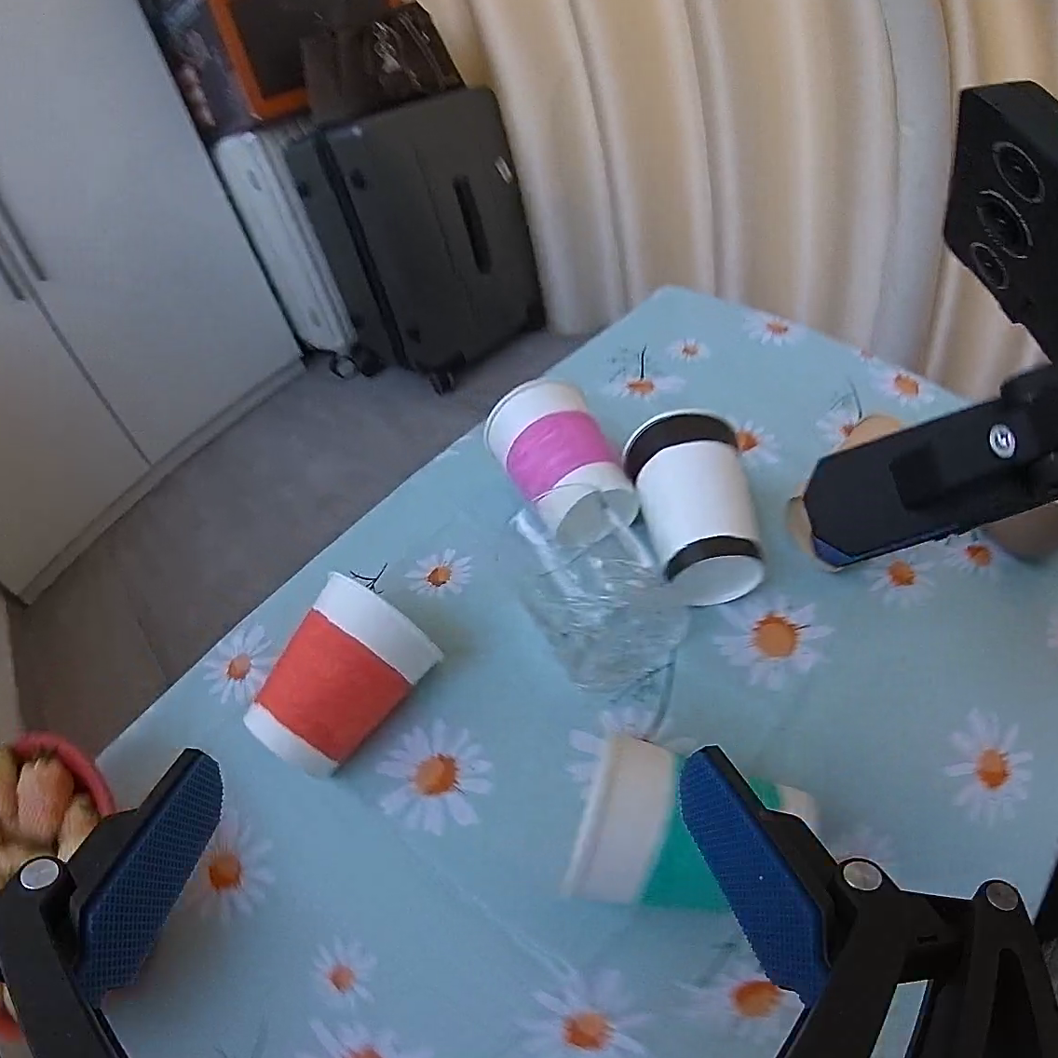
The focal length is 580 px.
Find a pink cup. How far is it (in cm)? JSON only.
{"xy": [542, 432], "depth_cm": 33.5}
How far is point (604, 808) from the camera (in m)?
0.193
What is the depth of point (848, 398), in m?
0.377
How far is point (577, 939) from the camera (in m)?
0.225
